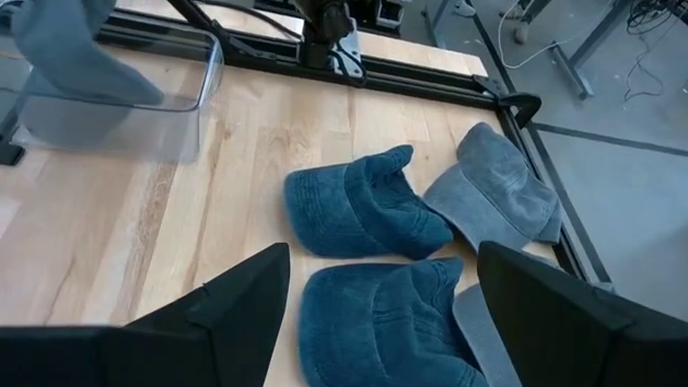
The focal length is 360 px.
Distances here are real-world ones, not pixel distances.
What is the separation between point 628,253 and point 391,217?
1895 millimetres

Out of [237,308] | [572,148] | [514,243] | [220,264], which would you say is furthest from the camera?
[572,148]

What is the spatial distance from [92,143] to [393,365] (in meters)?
0.423

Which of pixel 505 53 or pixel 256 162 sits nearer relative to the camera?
pixel 256 162

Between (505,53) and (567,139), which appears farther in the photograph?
(505,53)

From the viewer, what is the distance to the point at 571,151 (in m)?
2.072

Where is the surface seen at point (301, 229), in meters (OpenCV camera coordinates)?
(-0.049, 0.041, 0.411)

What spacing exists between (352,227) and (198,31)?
14.93 inches

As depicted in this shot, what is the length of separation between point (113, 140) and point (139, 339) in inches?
18.15

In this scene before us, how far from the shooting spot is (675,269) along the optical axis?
171.8cm

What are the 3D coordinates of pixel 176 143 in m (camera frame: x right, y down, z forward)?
(-0.205, -0.061, 0.435)

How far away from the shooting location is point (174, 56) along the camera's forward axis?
0.565m

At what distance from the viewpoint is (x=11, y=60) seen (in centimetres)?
44.3

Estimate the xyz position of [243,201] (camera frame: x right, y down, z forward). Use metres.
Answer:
(-0.126, 0.010, 0.447)

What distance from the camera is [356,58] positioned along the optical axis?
2.086 ft

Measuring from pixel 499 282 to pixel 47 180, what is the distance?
0.490 metres

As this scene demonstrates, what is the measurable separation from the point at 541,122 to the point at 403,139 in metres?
1.972

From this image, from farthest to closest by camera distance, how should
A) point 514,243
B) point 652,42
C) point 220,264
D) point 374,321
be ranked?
point 652,42, point 514,243, point 220,264, point 374,321

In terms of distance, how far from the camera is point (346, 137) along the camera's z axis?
1.824ft

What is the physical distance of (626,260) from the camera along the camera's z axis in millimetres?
1681

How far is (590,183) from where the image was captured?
6.390 ft

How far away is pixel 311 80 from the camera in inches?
24.27

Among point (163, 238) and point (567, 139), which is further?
point (567, 139)
